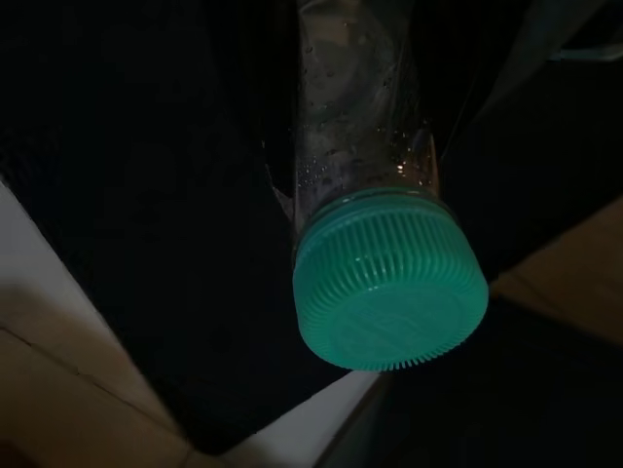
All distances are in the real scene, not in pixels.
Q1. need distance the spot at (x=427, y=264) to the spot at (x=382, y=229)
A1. Approximately 0.9 cm.

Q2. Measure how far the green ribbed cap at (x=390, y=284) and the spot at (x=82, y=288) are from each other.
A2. Approximately 60.2 cm.

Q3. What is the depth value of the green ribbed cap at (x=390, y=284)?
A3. Approximately 6.2 cm.

